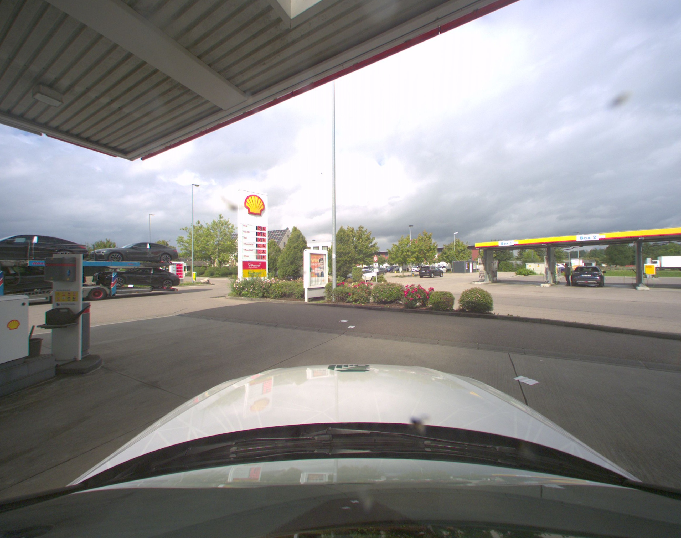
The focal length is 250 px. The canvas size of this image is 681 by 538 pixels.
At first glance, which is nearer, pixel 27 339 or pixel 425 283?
pixel 27 339

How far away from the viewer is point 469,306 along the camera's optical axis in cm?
824

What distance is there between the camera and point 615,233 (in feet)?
54.8

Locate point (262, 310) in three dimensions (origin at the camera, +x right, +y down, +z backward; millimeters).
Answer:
(-3352, 1719, -10275)

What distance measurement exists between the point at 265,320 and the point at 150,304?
30.9ft

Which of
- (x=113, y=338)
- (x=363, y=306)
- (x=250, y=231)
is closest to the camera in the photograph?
(x=113, y=338)

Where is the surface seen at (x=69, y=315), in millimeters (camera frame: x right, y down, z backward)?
(-4455, 768, -4110)

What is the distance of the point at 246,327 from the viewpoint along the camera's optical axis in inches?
287

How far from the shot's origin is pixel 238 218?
56.4ft

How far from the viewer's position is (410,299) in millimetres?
9197

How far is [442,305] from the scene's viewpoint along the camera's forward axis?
28.5 feet

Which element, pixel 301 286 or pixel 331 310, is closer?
pixel 331 310

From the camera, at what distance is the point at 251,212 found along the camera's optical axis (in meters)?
17.5

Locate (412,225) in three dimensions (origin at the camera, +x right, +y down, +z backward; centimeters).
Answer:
(1086, -669, -4146)

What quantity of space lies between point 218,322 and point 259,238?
1093 centimetres

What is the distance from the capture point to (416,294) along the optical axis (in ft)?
30.6

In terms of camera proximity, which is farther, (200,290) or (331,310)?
(200,290)

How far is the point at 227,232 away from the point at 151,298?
167 ft

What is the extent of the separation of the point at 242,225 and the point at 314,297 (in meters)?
7.27

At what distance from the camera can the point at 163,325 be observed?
25.2 feet

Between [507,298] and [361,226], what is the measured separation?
72.6ft

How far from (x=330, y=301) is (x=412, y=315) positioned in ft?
17.0

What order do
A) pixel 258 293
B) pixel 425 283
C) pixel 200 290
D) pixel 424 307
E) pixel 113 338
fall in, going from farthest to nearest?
pixel 425 283
pixel 200 290
pixel 258 293
pixel 424 307
pixel 113 338
